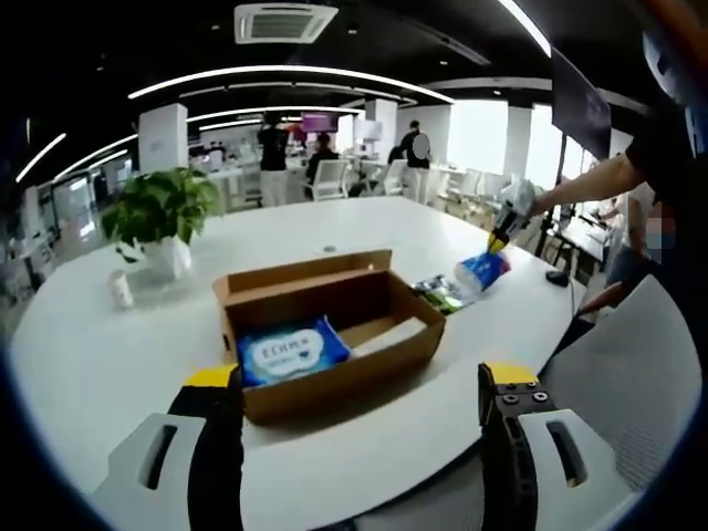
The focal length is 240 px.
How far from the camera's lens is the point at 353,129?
371.4cm

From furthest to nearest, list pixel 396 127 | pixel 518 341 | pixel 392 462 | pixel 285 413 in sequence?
pixel 396 127, pixel 518 341, pixel 285 413, pixel 392 462

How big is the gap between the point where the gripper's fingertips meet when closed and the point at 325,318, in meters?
0.266

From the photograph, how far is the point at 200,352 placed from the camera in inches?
12.64

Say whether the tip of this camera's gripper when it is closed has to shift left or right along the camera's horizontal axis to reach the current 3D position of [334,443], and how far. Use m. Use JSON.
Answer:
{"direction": "left", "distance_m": 0.031}

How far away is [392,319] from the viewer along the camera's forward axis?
1.428ft

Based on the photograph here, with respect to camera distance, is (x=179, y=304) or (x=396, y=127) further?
(x=396, y=127)

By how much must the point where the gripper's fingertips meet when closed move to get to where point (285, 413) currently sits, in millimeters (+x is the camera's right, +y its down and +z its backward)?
(-93, 137, -120)

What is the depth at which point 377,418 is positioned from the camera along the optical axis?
0.265 m

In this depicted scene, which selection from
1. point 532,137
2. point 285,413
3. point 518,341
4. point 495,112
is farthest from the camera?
point 495,112

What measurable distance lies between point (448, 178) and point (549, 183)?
2.230 metres

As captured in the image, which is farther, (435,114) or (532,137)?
(435,114)

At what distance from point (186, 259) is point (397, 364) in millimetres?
617

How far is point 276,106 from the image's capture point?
17.487 feet

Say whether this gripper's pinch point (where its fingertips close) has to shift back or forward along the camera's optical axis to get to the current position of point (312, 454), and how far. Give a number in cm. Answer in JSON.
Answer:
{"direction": "forward", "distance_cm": 9.0}

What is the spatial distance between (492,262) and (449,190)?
14.728 feet

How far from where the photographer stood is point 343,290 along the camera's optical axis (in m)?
0.392

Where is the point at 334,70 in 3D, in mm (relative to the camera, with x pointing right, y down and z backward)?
(-513, -3722, -3316)

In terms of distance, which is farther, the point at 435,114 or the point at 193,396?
the point at 435,114

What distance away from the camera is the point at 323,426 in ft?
0.819

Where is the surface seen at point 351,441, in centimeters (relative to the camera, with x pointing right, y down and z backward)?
(-1.3, 22.2, -23.4)

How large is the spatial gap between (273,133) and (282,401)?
9.692 feet

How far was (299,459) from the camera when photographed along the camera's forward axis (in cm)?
20.5

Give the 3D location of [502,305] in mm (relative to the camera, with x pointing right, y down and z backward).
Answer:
(336, 96, -481)

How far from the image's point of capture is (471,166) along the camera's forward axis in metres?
4.869

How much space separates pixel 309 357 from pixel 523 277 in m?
0.654

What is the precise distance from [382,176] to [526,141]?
134.16 inches
